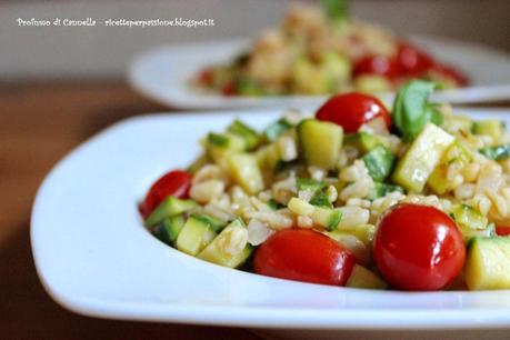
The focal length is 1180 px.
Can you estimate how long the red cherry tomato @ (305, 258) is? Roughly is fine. approx. 1 in
